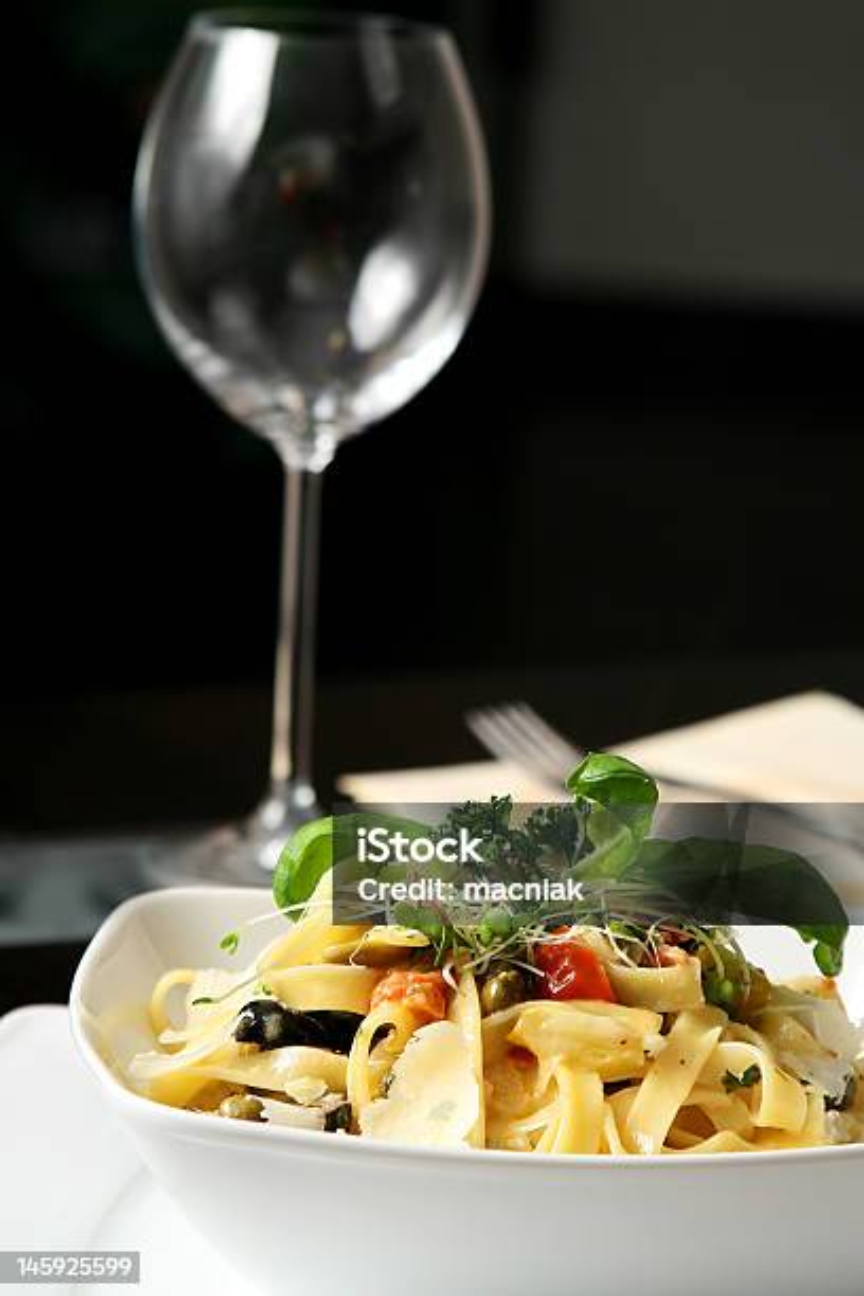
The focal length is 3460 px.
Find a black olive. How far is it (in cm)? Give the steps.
Location: (295, 1028)
Edges: (238, 1023), (356, 1032)
Span in pixels = √((356 - 238)² + (1032 - 1023)²) = 118 px
True span ≈ 2.2 cm
Depth = focal length · true span / span in pixels = 3460 · 2.2 / 118 = 64.5 cm
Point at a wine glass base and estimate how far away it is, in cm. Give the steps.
Location: (238, 846)
Edges: (159, 884), (318, 807)
Span in pixels = √((318 - 159)² + (884 - 807)²) = 177 px
True span ≈ 4.7 cm
Depth = focal length · true span / span in pixels = 3460 · 4.7 / 177 = 91.9 cm
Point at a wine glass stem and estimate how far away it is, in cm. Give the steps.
Location: (297, 640)
Edges: (293, 797), (301, 471)
Span in pixels = √((301 - 293)² + (797 - 471)²) = 326 px
True span ≈ 8.9 cm
Depth = focal length · true span / span in pixels = 3460 · 8.9 / 326 = 94.5 cm
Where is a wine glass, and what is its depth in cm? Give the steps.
Location: (308, 282)
Edges: (257, 879), (327, 15)
Span in pixels = √((327 - 257)² + (879 - 15)²) = 867 px
True span ≈ 23.0 cm
Depth = focal length · true span / span in pixels = 3460 · 23.0 / 867 = 91.8 cm
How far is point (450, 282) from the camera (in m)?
0.929
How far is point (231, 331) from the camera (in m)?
0.921
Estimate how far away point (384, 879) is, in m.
0.651
